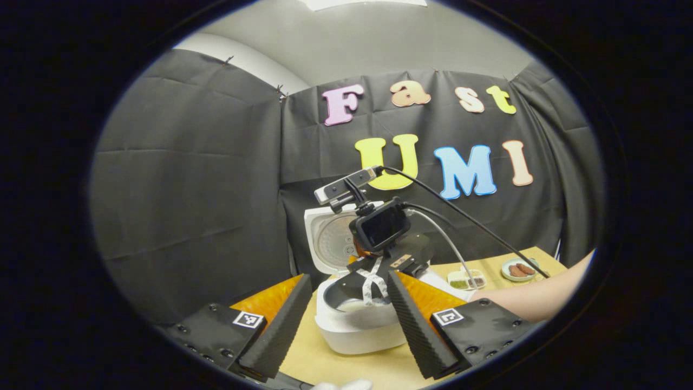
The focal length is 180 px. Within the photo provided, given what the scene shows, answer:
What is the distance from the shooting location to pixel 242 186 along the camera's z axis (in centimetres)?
76.5

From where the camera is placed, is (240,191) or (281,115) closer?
(240,191)

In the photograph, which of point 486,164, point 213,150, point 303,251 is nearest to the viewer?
point 213,150

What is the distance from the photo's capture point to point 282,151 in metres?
1.03

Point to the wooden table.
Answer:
[346,363]

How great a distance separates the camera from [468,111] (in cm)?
75.7

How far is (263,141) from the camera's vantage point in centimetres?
90.7

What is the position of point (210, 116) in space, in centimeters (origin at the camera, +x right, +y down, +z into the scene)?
(-66.1, -44.6, 55.8)

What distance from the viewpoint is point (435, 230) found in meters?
0.84

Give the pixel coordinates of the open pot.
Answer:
(357, 309)

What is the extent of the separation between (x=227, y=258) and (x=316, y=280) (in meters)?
0.62

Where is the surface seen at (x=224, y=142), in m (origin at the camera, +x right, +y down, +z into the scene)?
(-0.597, -0.309, 0.663)

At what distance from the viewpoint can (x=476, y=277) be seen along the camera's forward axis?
50.9 cm

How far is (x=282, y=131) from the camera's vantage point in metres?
1.03

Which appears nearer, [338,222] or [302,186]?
[338,222]

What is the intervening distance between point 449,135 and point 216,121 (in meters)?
1.26

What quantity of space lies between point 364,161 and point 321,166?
258 millimetres

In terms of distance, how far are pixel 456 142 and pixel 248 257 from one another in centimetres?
133.1

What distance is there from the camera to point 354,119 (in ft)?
3.21
